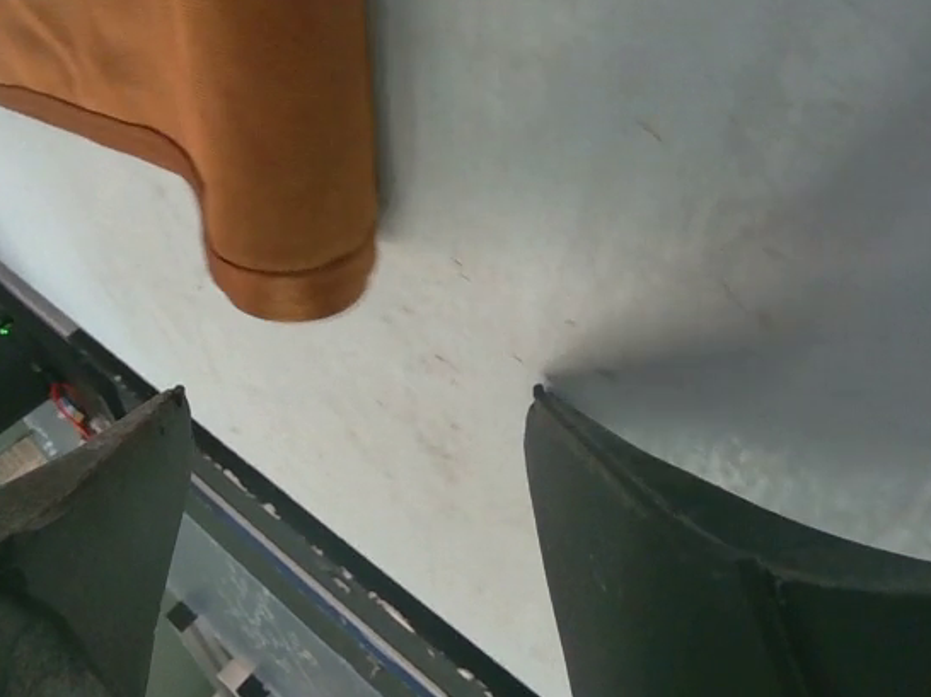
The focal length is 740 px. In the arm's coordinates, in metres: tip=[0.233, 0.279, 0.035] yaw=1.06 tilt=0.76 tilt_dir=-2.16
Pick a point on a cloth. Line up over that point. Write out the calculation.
Cloth: at (156, 28)
Where the gripper would land: (438, 334)
Gap right in the image ≈ -0.081 m
Gap up in the image ≈ 0.045 m
Image right, in the arm's axes = (cos(yaw), sin(yaw)) = (cos(1.06), sin(1.06)) = (0.489, 0.872)
Image up, in the arm's axes = (-sin(yaw), cos(yaw)) = (-0.872, 0.489)
Move = gap right × image right + gap up × image up = -0.081 × (0.489, 0.872) + 0.045 × (-0.872, 0.489) = (-0.079, -0.049) m
Goal = tip + move = (0.233, 0.279) + (-0.079, -0.049) = (0.154, 0.230) m
Length of the move = √((-0.079)² + (-0.049)²) = 0.093 m
Lined up to begin with (within 0.02 m)? 0.093 ≥ 0.02, so no
